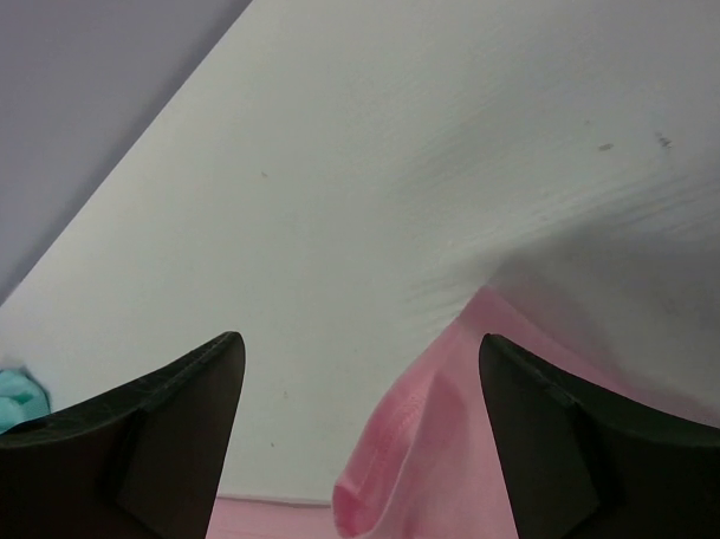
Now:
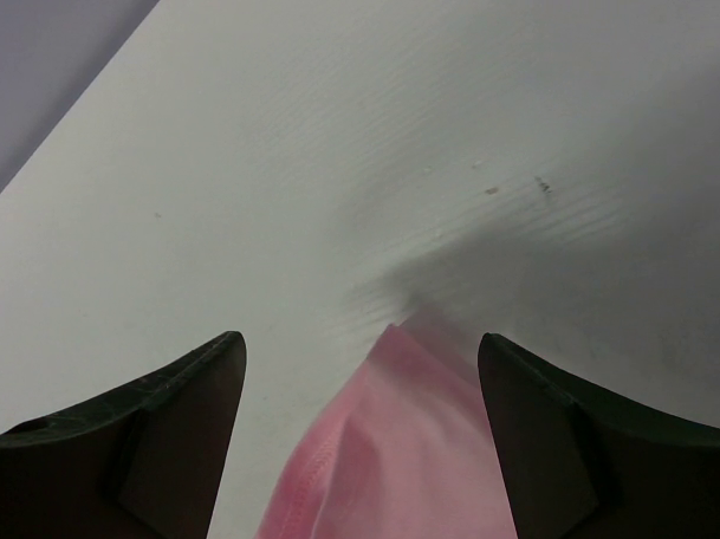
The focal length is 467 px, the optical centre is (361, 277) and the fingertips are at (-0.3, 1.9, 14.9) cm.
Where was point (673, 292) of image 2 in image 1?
out of view
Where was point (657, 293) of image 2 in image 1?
out of view
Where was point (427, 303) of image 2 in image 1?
[523, 265]
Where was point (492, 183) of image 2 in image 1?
[606, 141]
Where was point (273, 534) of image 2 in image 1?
[359, 475]
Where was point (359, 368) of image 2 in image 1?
[449, 327]
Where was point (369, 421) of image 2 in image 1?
[458, 377]
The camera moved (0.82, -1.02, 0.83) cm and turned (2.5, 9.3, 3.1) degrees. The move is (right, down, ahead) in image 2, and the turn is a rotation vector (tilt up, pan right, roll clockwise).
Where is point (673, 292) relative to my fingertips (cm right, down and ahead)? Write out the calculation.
Match in image 1: out of view, so can't triangulate
Depth ≈ 14.2 cm
Right of the camera = (x − centre x) × depth / focal length = (673 − 361) × 14.2 / 467 = 9.5 cm
Down from the camera = (y − centre y) × depth / focal length = (292 − 277) × 14.2 / 467 = 0.5 cm
Offset = (right, down, depth) − fingertips = (9.5, 0.5, 14.2) − (-0.3, 1.9, 14.9) = (9.8, -1.4, -0.7) cm
If I closed now, would that point be between the fingertips? no
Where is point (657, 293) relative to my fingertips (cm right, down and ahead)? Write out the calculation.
Match in image 1: out of view, so can't triangulate
Depth ≈ 14.4 cm
Right of the camera ≈ 9.3 cm
Down from the camera ≈ 0.5 cm
Offset = (right, down, depth) − fingertips = (9.3, 0.5, 14.4) − (-0.3, 1.9, 14.9) = (9.6, -1.4, -0.5) cm
If I closed now, would that point be between the fingertips? no
